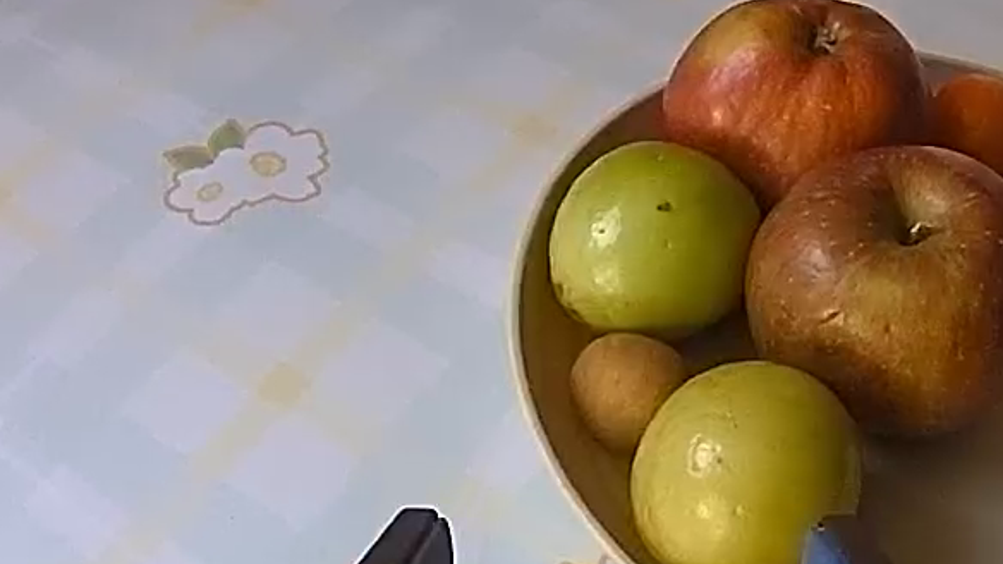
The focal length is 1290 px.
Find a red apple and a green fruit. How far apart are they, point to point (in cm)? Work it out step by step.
Red apple: pixel (899, 272), depth: about 25.2 cm
Green fruit: pixel (650, 232), depth: about 27.7 cm
Gap in the image plane: about 5.0 cm
Depth gap = 27.7 - 25.2 = 2.5 cm
Total distance = sqrt(gap in the image plane^2 + depth gap^2) = sqrt(5.0^2 + 2.5^2) = 5.6 cm
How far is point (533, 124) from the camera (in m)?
0.362
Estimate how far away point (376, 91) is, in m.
0.366
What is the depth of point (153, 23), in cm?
37.9
